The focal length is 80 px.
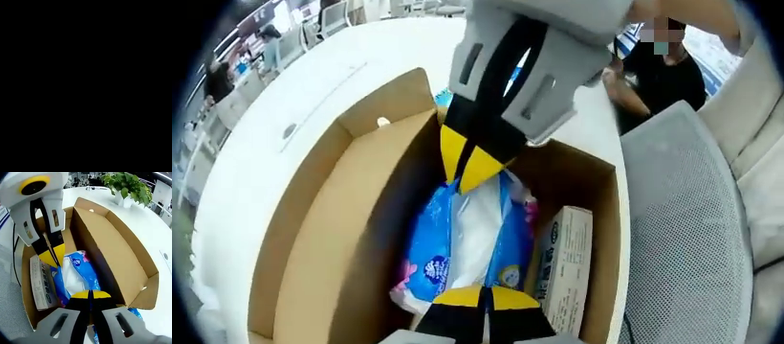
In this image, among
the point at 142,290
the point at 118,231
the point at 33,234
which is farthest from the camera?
the point at 118,231

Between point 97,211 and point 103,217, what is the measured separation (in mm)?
37

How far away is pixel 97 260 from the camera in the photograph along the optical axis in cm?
13.5

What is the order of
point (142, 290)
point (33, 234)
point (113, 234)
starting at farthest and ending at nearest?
point (113, 234) > point (142, 290) > point (33, 234)

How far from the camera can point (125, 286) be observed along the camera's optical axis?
0.094 meters

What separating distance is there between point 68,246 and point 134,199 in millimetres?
499

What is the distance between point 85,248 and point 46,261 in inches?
3.87

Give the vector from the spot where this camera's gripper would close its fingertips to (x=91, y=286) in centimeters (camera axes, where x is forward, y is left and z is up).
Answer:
(0.0, 1.0, 0.3)

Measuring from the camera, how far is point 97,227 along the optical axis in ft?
0.556

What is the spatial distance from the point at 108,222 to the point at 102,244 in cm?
16.9

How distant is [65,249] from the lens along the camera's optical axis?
0.229 m

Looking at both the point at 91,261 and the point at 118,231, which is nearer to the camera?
the point at 91,261

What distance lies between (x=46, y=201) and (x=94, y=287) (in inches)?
6.22

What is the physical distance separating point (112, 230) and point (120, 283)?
180mm

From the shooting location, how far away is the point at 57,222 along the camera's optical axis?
10.0cm

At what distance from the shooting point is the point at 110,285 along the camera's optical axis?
0.353 feet

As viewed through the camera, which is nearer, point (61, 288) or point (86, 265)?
point (61, 288)

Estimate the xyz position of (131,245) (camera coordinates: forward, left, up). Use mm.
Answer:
(205, -142, 40)

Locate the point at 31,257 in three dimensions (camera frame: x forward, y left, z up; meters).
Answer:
(0.155, 0.140, 0.001)

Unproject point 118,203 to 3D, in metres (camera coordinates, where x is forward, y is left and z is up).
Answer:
(0.404, -0.231, 0.398)

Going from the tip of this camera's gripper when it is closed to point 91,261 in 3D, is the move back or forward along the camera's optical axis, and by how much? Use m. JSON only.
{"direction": "forward", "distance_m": 0.029}

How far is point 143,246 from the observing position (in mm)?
171

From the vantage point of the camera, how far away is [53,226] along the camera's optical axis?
9.8 cm

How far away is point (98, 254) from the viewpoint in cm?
12.7

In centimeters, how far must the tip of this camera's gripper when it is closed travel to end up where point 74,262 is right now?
6.5

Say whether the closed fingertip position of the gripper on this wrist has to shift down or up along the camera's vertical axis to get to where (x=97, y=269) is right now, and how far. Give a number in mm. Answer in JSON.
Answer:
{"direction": "up", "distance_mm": 33}

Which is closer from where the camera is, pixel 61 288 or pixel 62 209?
pixel 62 209
